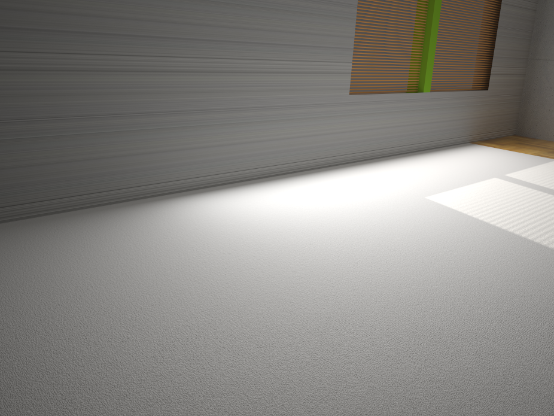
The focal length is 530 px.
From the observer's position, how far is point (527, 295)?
8.41 feet

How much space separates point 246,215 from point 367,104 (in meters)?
2.21

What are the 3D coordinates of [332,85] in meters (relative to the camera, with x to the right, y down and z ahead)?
(0.50, -1.10, 4.66)

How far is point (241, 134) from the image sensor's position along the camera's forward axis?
4.09m

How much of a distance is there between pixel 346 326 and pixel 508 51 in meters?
5.95

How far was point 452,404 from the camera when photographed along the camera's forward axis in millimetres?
1761

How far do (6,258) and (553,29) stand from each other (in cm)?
719

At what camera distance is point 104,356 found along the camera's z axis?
190 centimetres

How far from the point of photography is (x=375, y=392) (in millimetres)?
1797

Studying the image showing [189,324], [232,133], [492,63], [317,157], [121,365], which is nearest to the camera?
[121,365]

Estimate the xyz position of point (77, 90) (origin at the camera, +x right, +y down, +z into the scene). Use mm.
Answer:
(-1193, -705, 3136)

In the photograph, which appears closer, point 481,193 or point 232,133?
point 232,133

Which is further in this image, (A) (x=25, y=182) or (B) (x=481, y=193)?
(B) (x=481, y=193)

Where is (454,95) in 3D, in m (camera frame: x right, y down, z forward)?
(2.11, -1.33, 6.16)

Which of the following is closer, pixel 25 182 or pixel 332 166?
pixel 25 182

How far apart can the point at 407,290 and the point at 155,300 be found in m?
1.16

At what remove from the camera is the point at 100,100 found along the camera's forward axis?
325cm

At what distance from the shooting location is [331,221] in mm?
3428

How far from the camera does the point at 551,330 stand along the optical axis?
226 centimetres

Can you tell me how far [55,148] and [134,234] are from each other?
2.39ft

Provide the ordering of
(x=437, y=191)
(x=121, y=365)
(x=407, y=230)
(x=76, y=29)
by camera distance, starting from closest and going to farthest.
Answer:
(x=121, y=365)
(x=76, y=29)
(x=407, y=230)
(x=437, y=191)

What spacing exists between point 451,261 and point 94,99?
7.58ft

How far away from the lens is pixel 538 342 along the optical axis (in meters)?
2.16
